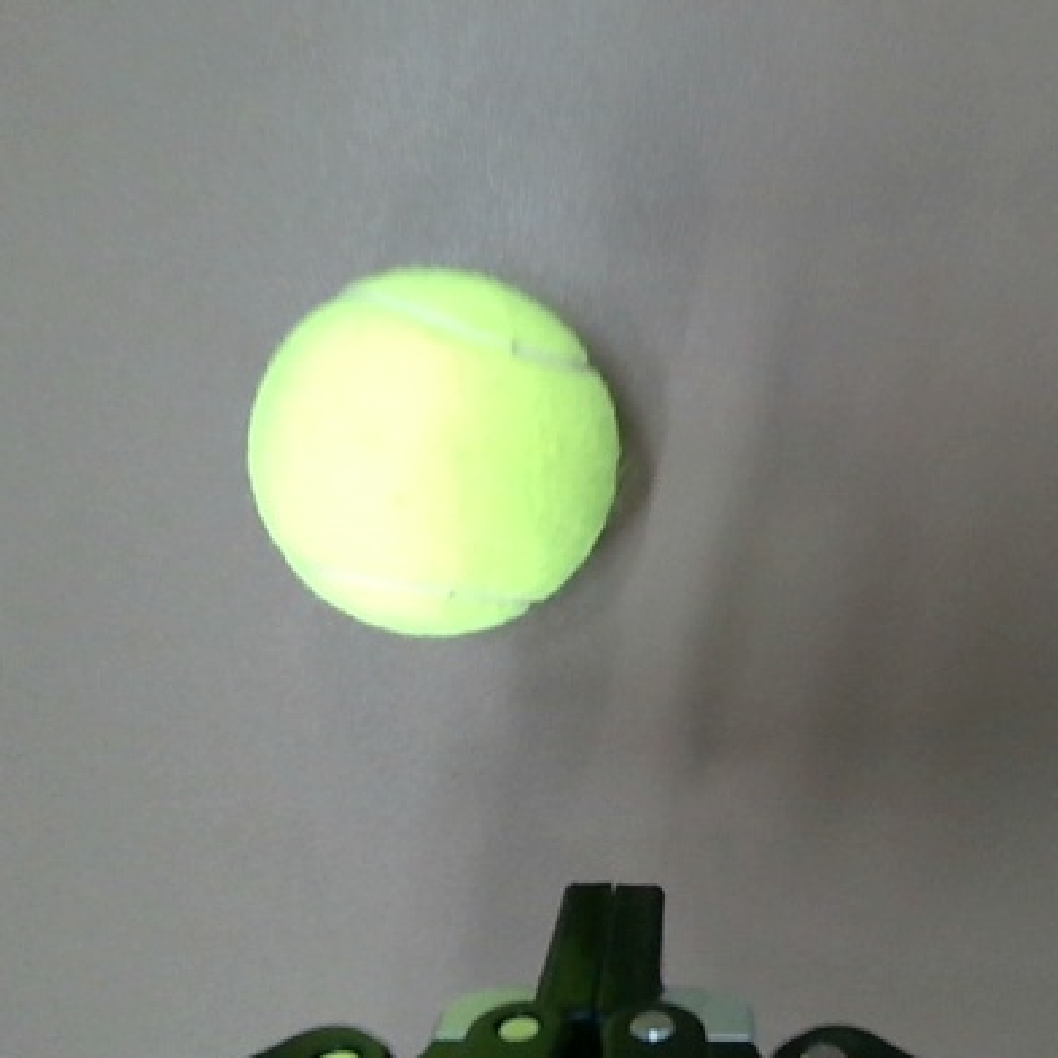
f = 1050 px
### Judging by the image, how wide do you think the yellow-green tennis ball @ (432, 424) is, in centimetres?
Roughly 6.7 cm

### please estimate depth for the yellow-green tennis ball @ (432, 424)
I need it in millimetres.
Roughly 179 mm

